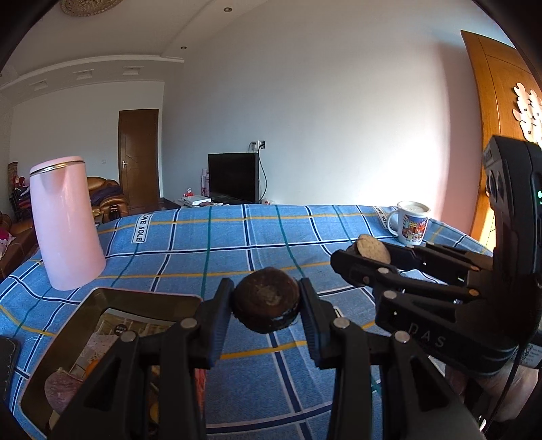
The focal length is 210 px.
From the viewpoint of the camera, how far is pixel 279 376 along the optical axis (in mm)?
156

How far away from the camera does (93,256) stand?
0.276 meters

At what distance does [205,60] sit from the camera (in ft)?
6.827

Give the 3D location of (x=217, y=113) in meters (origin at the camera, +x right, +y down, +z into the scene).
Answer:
(-0.562, -1.404, 2.121)

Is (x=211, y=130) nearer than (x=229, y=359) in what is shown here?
No

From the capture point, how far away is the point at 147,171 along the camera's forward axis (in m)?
3.731

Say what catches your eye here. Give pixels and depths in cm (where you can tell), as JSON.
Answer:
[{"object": "tall pink kettle", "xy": [66, 223]}, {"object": "printed mug", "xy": [412, 227], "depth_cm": 42.3}, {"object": "open tin box", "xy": [112, 306], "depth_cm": 20.1}, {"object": "dark brown round fruit", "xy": [267, 301], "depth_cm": 10.2}, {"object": "wooden door", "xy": [498, 112]}]

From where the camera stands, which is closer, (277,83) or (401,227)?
(401,227)

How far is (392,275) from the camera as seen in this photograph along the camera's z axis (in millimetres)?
103

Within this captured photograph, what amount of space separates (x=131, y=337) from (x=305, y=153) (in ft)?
5.198

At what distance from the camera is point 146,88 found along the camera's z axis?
3018 mm

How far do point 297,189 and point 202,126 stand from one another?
172.9 cm

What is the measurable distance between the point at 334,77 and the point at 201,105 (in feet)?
6.314

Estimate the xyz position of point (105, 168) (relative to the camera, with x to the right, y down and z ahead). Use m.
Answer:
(-3.074, -1.215, 2.980)

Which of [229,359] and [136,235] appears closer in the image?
[229,359]

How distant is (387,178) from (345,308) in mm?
1141

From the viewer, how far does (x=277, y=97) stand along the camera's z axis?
1.486 metres

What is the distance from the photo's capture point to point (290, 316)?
0.323 feet
